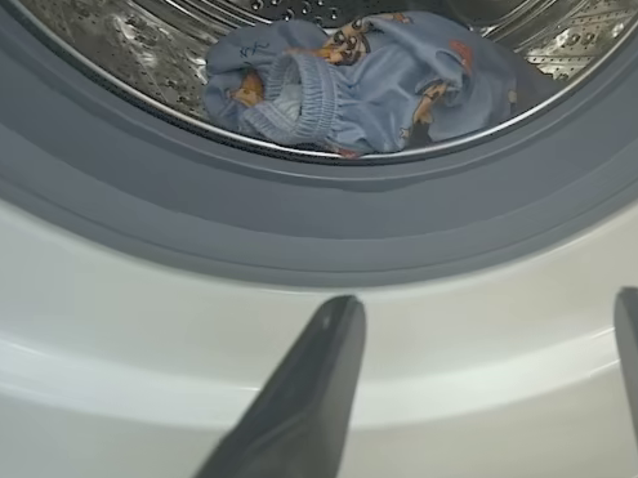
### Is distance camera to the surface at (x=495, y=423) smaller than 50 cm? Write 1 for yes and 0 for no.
1

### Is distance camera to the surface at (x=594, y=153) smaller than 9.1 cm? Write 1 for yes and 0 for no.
0

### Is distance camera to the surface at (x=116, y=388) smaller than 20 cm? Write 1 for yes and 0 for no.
0

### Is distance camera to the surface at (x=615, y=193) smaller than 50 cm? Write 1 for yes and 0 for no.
1

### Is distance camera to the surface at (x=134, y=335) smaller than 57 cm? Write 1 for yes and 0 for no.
1

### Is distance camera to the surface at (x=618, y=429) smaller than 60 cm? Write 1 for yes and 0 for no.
1

